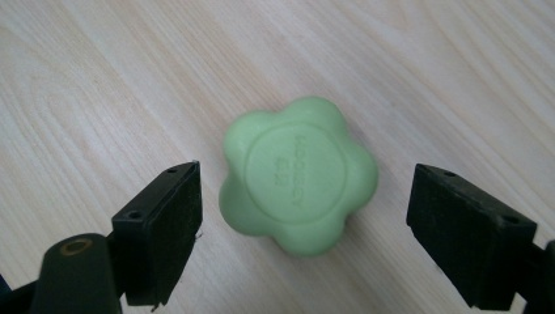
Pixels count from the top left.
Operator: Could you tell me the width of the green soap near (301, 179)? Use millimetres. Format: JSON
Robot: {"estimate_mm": 58}
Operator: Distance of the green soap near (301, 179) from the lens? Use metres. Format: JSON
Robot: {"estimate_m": 0.108}
